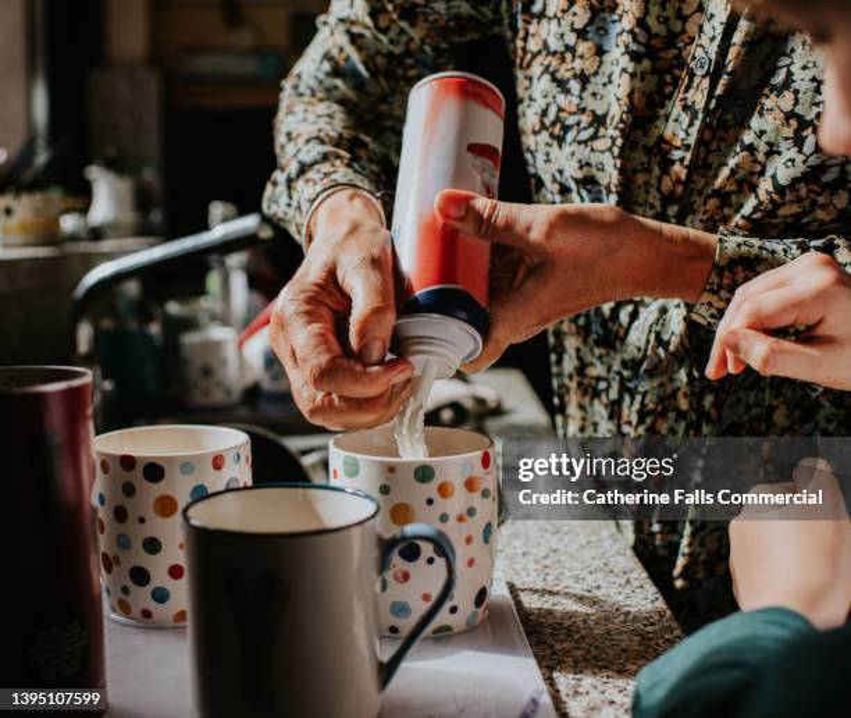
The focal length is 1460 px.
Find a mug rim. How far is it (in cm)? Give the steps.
Position in the image: (281, 533)
Opposite edges: (181, 515), (380, 507)
Span in the image = √((380 − 181)² + (515 − 507)²) = 199 px
Physical span ≈ 8.6 cm
Distance from the camera = focal length × physical span ÷ span in the image = 1460 × 8.6 ÷ 199 = 63.1 cm
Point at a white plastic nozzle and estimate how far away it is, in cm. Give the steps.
Position in the image: (435, 344)
Opposite edges: (395, 336), (480, 352)
Span in the image = √((480 − 395)² + (352 − 336)²) = 86 px
Physical span ≈ 4.6 cm
Distance from the camera = focal length × physical span ÷ span in the image = 1460 × 4.6 ÷ 86 = 78.1 cm
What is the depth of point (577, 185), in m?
0.99
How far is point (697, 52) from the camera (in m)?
0.90
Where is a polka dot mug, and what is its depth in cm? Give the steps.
Position in the image: (434, 504)
Opposite edges: (387, 426), (459, 629)
Span in the image = √((459 − 387)² + (629 − 426)²) = 215 px
Physical span ≈ 10.9 cm
Distance from the camera = focal length × physical span ÷ span in the image = 1460 × 10.9 ÷ 215 = 74.0 cm
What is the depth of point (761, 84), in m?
0.89
